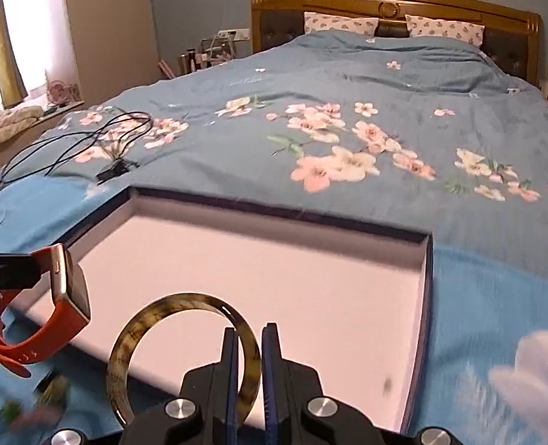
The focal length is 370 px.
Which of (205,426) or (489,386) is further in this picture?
(489,386)

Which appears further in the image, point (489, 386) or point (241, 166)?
point (241, 166)

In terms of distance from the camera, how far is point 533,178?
2.105 feet

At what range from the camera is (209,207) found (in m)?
0.34

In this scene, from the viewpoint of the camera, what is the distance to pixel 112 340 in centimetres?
23.0

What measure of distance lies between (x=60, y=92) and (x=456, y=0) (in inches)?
103.22

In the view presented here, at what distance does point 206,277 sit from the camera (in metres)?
0.28

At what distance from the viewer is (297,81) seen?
1010mm

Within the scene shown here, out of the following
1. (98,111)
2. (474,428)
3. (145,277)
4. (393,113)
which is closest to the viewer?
(474,428)

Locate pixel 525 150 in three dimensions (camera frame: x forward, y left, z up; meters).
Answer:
(0.766, -0.645, 0.195)

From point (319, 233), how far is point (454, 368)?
0.514 feet

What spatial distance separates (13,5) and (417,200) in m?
2.78

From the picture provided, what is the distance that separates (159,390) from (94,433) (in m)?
0.05

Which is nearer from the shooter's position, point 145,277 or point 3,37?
point 145,277

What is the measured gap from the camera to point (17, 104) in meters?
1.99

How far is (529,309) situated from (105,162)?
2.747ft

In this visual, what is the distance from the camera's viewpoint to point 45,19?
195.8 cm

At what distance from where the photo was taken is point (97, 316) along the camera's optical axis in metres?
0.25

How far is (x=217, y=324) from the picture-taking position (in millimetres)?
243

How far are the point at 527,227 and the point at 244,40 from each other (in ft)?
7.79

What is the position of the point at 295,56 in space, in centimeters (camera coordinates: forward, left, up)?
(163.1, -11.2, 79.5)

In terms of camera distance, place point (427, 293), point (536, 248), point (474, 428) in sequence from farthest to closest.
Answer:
point (536, 248)
point (427, 293)
point (474, 428)

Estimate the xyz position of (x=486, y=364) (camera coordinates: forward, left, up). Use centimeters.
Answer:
(19.8, -14.1, -8.9)
